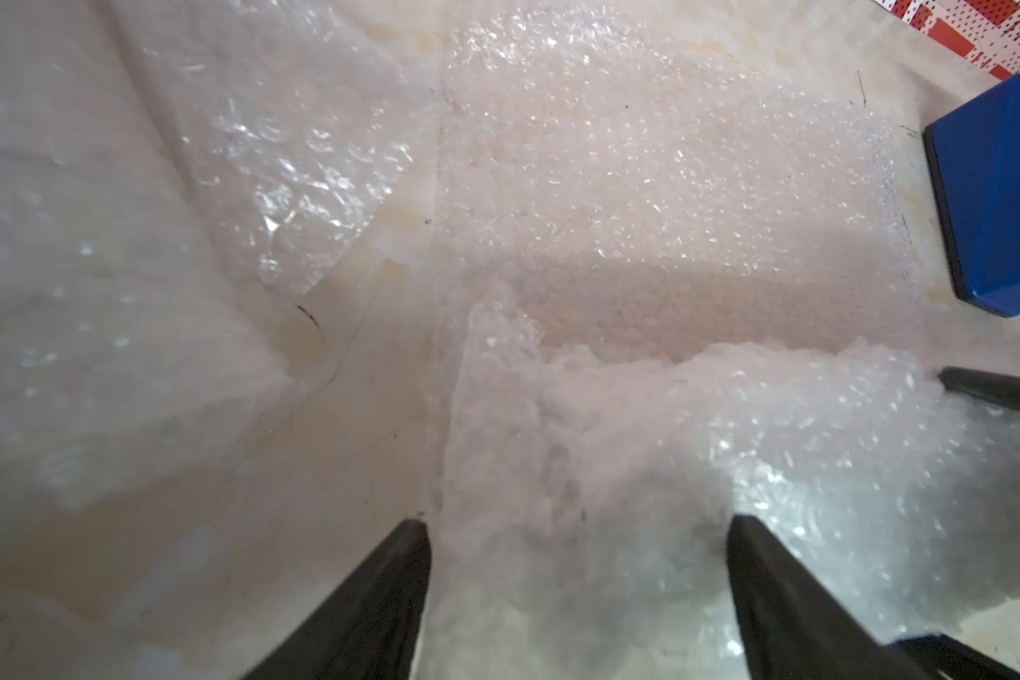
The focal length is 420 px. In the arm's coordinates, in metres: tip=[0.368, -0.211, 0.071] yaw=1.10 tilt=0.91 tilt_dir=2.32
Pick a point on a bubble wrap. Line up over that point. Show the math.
Bubble wrap: pixel (293, 116)
Where the gripper would land: (506, 516)
Offset right in the picture ≈ -0.076 m
Offset up in the picture ≈ 0.098 m
Picture right, in the arm's axes = (cos(yaw), sin(yaw)) = (cos(1.10), sin(1.10)) = (0.454, 0.891)
Picture up, in the arm's axes = (-sin(yaw), cos(yaw)) = (-0.891, 0.454)
Move = offset right · picture right + offset up · picture up = -0.076 · (0.454, 0.891) + 0.098 · (-0.891, 0.454) = (-0.122, -0.023) m
New position = tip + move = (0.368, -0.211) + (-0.122, -0.023) = (0.246, -0.234) m
Length of the move = √((-0.122)² + (-0.023)²) = 0.124 m
Lined up before the move (within 0.02 m)? 0.124 ≥ 0.02, so no
